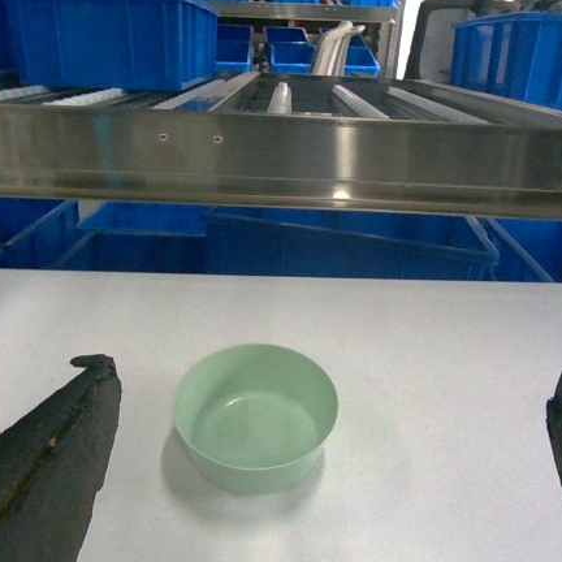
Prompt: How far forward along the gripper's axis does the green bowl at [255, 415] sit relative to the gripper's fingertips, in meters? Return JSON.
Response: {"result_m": 0.225}

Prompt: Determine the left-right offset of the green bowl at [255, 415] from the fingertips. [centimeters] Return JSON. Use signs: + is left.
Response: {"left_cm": 4.0}

